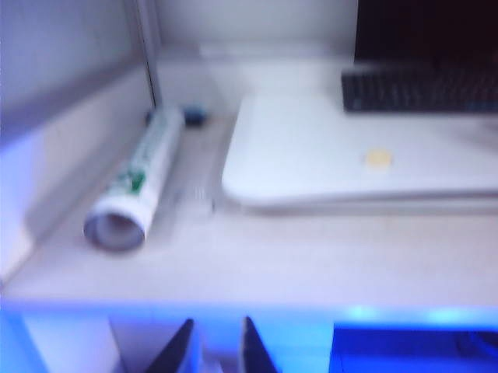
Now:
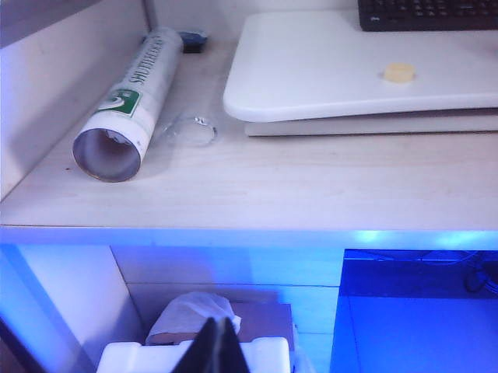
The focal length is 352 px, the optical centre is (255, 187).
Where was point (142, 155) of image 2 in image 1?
[146, 231]
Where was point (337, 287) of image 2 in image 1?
[328, 355]
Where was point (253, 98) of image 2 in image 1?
[248, 179]
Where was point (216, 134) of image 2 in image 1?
[215, 208]
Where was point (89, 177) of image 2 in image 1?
[96, 248]
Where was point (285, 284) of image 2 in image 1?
[278, 353]
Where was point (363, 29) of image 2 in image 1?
[347, 110]
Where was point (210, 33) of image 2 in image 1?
[209, 109]
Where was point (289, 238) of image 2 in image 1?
[280, 316]
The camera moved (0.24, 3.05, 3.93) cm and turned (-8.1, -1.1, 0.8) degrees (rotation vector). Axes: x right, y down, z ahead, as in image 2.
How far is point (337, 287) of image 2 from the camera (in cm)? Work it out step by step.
Same point in image 1: (328, 355)
Lens distortion: small
Corrected for the turn = (328, 355) rotated by (8.1, 1.1, -0.8) degrees = (333, 297)
Shift in y = 297 - 287 = 10 px
Pixels from centre = 297 - 187 = 110 px
Depth = (focal length * move down - pixels from centre * move ahead) / shift = (352 * 3.05 - 110 * 3.93) / 10 = (1073.6 - 432.3) / 10 = 641.3 / 10 = 64.1 cm
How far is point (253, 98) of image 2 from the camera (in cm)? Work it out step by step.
Same point in image 1: (248, 179)
Lens distortion: small
Corrected for the turn = (248, 179) rotated by (8.1, 1.1, -0.8) degrees = (254, 129)
Shift in y = 129 - 98 = 31 px
Pixels from centre = 129 - 187 = -58 px
Depth = (focal length * move down - pixels from centre * move ahead) / shift = (352 * 3.05 - (-58) * 3.93) / 31 = (1073.6 - (-227.94)) / 31 = 1301.54 / 31 = 42.0 cm
